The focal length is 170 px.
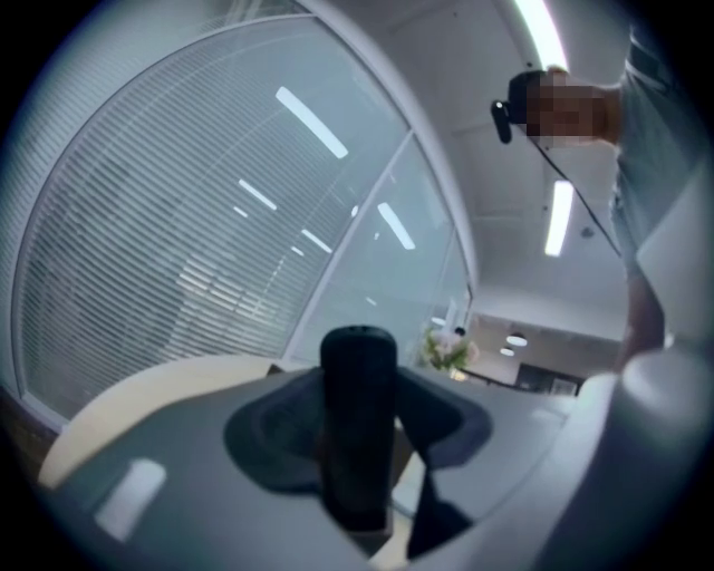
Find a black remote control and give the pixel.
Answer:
(360, 425)

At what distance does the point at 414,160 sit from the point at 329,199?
0.824m

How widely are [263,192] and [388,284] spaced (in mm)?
746

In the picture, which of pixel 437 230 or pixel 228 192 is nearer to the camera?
pixel 228 192

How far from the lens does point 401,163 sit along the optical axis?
896 mm

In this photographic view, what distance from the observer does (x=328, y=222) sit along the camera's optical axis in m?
0.647

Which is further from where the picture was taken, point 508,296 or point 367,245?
point 508,296

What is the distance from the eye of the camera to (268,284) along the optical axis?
0.529 m

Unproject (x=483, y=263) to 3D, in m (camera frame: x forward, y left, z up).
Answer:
(3.073, -2.637, 0.467)

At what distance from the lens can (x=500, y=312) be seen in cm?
256.7

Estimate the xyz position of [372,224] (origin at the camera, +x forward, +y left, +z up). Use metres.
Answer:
(0.796, -0.064, 0.301)

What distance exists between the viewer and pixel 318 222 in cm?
61.9

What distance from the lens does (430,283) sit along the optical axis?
133.8 centimetres

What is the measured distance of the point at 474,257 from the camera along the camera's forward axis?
2.387 meters

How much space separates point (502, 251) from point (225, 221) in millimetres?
3800

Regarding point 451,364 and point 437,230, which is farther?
point 437,230

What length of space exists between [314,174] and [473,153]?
2250 mm

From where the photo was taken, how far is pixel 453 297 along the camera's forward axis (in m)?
1.906
